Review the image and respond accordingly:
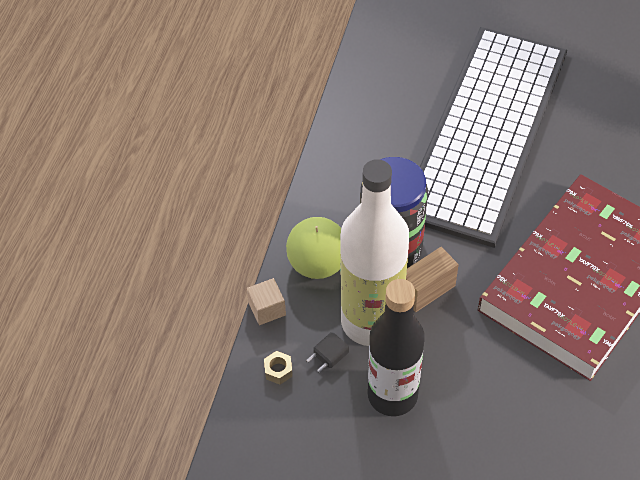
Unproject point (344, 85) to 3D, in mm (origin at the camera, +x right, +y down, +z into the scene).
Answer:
(35, -219, 1679)

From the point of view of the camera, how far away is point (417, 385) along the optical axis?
4.448 ft

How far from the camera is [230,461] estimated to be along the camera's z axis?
4.462 ft

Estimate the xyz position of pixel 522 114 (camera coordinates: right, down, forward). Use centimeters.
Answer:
(27.8, -17.2, 162.5)

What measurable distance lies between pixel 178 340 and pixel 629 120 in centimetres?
96.2

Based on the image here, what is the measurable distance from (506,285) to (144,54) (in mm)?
1395

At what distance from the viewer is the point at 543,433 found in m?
1.373

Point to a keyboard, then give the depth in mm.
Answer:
(488, 134), 1603 mm

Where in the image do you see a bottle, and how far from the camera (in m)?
(371, 253), 1.281 m

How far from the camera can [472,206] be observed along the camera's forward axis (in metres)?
1.536

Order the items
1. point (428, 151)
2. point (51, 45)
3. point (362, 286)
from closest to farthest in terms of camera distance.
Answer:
point (362, 286) < point (428, 151) < point (51, 45)

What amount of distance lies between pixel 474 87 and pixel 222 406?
58.6cm

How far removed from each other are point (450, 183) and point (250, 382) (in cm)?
38.1

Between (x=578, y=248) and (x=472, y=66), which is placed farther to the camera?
(x=472, y=66)

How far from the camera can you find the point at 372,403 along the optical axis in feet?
4.560

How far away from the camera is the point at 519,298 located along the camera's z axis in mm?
1437

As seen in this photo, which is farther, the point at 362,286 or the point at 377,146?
the point at 377,146

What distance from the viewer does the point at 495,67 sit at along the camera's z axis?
5.481 feet

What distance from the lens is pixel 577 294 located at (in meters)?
1.439
